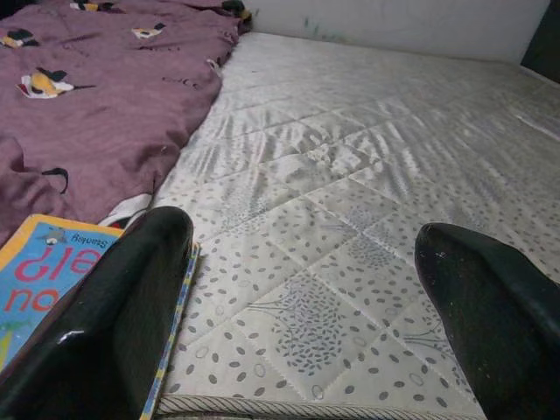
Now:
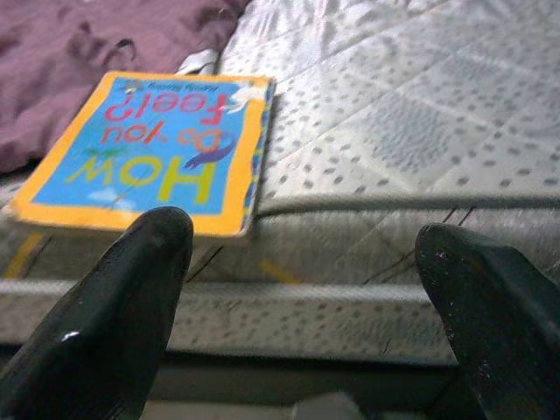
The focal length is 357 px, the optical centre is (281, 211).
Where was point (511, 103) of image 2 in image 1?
[398, 301]
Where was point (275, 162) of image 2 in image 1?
[185, 345]
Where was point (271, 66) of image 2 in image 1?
[202, 216]
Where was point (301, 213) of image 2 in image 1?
[199, 417]
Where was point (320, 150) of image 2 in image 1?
[230, 336]
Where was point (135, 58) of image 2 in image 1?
[66, 191]
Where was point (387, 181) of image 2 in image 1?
[284, 383]
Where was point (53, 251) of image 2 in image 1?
out of view
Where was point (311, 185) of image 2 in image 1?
[215, 380]
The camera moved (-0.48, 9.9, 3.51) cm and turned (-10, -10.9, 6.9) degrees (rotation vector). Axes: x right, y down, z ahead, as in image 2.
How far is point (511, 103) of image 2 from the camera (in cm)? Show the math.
Match in image 1: (398, 301)
Lens distortion: small
With the camera's turn undone = (398, 301) rotated by (10, 10.9, -6.9) degrees = (482, 222)
Shift in y = 222 - 103 = 119 px
Pixels from centre = 222 - 211 = 11 px
Depth = (focal length × move down - pixels from centre × move ahead) / shift = (357 × 9.9 - 11 × 3.51) / 119 = (3534.3 - 38.61) / 119 = 3495.69 / 119 = 29.4 cm
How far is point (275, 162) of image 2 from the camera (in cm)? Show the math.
Match in image 1: (185, 345)
Lens distortion: small
With the camera's turn undone = (185, 345) rotated by (10, 10.9, -6.9) degrees = (270, 281)
Shift in y = 281 - 162 = 119 px
Pixels from centre = 281 - 211 = 70 px
Depth = (focal length × move down - pixels from centre × move ahead) / shift = (357 × 9.9 - 70 × 3.51) / 119 = (3534.3 - 245.7) / 119 = 3288.6 / 119 = 27.6 cm
